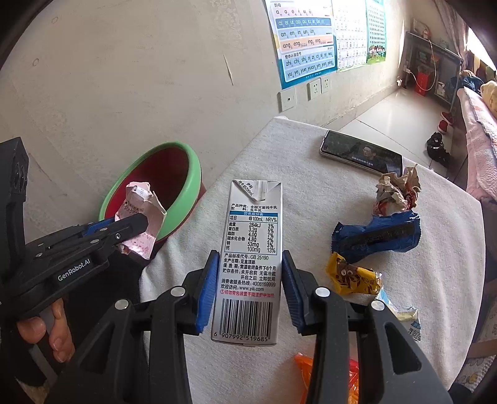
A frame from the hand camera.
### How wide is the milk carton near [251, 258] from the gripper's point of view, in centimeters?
Close to 3.6 centimeters.

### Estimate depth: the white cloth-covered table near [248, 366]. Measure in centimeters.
Roughly 16.7 centimeters.

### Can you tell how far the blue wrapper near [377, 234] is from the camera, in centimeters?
Approximately 17.7 centimeters.

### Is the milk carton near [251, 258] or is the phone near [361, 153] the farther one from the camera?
The phone is farther.

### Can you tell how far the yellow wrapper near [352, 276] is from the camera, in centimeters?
Approximately 17.7 centimeters.

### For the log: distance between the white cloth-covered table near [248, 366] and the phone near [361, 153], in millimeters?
About 367 millimeters.

